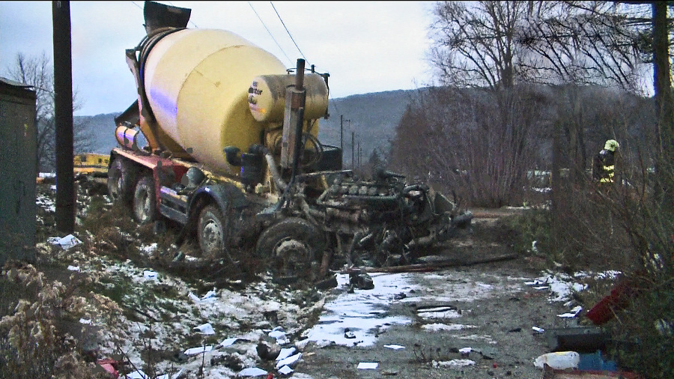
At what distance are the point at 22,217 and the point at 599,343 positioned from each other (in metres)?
5.62

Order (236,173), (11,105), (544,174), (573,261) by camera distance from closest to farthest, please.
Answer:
1. (11,105)
2. (573,261)
3. (236,173)
4. (544,174)

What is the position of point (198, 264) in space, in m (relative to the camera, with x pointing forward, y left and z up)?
(8.45, 1.70, -0.92)

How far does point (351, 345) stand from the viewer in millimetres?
5707

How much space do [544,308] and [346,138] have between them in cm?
453

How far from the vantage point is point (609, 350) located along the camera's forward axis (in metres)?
4.73

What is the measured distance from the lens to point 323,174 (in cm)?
980

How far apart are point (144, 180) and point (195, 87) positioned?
2537 millimetres

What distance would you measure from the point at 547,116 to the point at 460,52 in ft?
6.49

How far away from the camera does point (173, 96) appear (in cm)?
1123

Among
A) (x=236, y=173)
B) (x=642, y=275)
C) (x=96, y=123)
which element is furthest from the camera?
(x=96, y=123)

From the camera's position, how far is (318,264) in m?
8.93

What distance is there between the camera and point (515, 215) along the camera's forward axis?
12648mm

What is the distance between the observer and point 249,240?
926 cm

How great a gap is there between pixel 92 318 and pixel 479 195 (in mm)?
13141

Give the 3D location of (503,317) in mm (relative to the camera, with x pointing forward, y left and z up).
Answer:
(6699, -1623, -1251)

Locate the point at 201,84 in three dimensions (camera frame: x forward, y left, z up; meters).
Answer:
(10.57, 2.09, 1.62)

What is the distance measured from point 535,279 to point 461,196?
21.0 feet

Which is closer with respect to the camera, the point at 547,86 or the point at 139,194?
the point at 547,86

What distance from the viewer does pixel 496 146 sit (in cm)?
1566

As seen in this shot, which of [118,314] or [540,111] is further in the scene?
[540,111]

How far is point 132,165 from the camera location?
13.2 metres

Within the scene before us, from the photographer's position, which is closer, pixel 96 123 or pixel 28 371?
pixel 28 371
